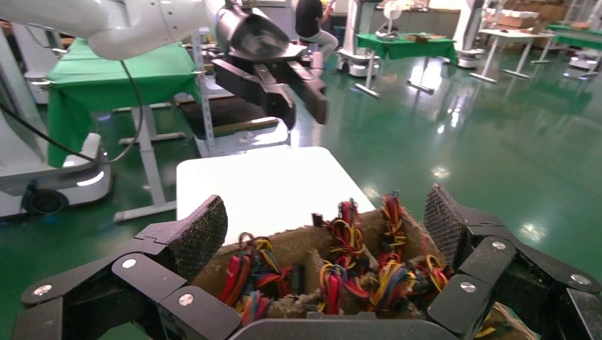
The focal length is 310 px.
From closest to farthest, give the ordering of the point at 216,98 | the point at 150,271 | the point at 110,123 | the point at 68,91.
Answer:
the point at 150,271
the point at 68,91
the point at 216,98
the point at 110,123

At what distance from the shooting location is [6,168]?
4.917ft

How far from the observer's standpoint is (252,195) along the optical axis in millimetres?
954

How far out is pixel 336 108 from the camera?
338.7 cm

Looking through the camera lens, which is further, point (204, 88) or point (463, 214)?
point (204, 88)

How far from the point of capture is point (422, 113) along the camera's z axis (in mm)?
3274

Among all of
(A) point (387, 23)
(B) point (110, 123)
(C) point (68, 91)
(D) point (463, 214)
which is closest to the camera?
(D) point (463, 214)

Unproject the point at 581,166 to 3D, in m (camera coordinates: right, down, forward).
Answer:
(2.243, -0.051, 2.473)

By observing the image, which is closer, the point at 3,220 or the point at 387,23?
the point at 3,220

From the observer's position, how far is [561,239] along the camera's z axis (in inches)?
70.16

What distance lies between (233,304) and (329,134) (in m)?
2.565

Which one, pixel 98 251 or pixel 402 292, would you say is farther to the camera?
pixel 98 251

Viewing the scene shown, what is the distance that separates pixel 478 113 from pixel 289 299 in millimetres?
3584

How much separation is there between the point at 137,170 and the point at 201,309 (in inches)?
89.27

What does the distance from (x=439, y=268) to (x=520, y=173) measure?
7.979 feet

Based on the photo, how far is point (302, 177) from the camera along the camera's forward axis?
1046mm

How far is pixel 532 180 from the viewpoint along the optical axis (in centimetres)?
226.8

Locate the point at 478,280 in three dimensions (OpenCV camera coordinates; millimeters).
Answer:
(46, 28, 81)

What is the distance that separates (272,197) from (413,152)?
194.6 cm

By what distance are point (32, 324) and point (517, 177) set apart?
9.168 feet

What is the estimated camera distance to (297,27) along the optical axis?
420.5cm

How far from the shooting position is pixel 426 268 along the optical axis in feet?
1.432

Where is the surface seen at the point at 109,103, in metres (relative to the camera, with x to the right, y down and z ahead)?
(-0.825, -0.299, 1.308)
